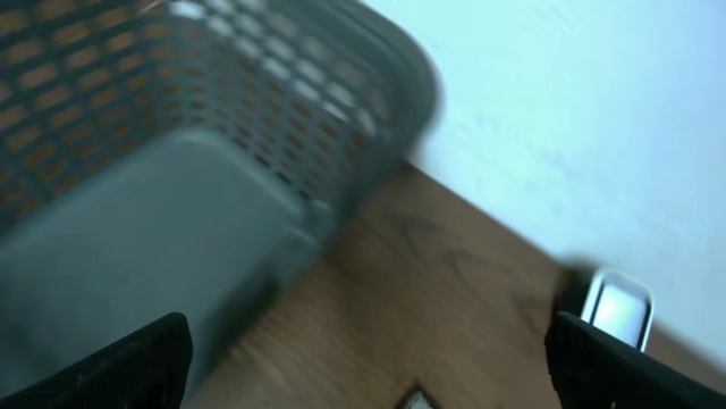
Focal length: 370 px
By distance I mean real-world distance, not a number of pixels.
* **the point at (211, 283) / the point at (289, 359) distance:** 12 centimetres
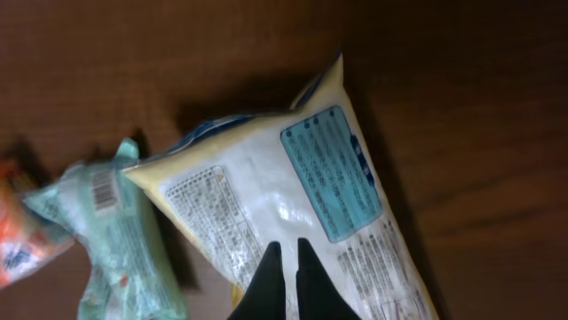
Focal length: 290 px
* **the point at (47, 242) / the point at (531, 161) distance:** 31 centimetres
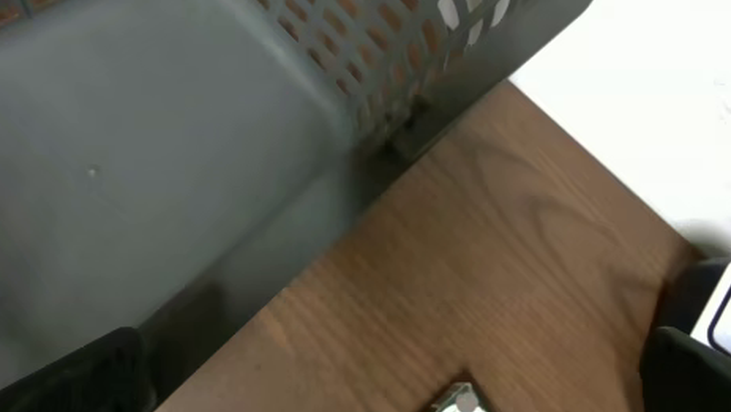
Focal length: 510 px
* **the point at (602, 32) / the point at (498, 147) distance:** 14 centimetres
